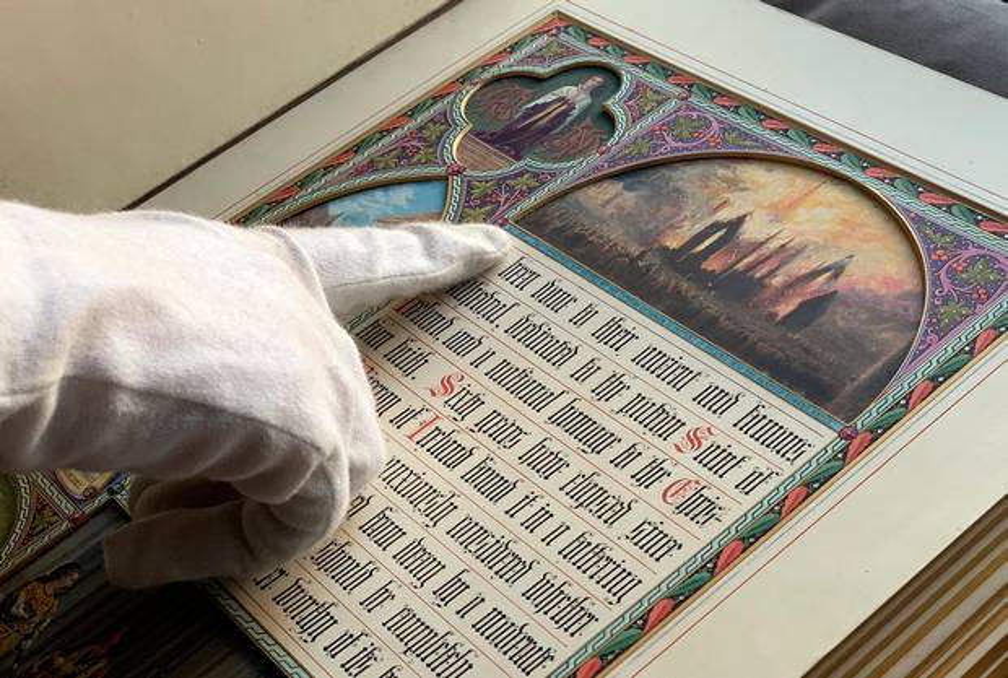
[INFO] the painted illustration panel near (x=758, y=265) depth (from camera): 91 centimetres
